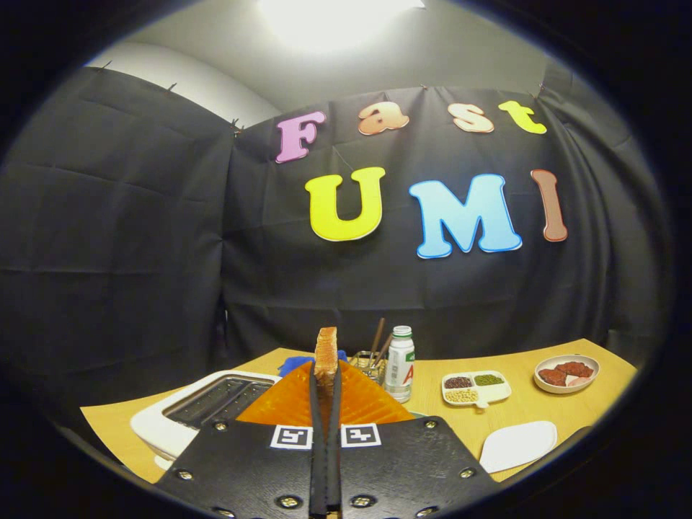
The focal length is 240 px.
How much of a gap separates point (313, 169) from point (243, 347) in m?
1.007

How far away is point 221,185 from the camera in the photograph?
1.064 metres

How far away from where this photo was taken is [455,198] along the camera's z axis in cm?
71.3

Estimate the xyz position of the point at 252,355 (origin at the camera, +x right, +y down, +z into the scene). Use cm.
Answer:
(-43.7, 51.9, 97.0)

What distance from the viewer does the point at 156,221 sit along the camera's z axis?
0.729 metres

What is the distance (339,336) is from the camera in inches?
32.54

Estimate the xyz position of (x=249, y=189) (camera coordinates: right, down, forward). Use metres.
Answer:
(-0.470, -0.400, 1.048)

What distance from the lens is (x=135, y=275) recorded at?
0.625 meters

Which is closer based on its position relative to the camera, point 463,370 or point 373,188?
point 463,370

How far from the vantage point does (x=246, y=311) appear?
996 mm

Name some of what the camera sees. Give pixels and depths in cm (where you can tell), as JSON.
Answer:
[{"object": "white bottle", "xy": [400, 364], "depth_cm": 41.9}, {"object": "tan tabletop", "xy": [551, 411]}, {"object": "clear jar", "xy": [368, 364]}, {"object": "white dish", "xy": [476, 389], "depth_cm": 39.3}, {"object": "round bowl", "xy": [566, 373]}, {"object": "white toaster", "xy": [176, 425]}]

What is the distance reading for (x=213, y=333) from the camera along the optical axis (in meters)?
0.971

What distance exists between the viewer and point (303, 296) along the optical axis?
896 millimetres

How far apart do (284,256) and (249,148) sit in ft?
2.478

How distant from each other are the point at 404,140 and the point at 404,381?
0.929m

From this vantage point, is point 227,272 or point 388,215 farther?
point 227,272

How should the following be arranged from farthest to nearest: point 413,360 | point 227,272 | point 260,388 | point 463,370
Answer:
point 227,272, point 463,370, point 413,360, point 260,388

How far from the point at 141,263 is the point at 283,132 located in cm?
98.6
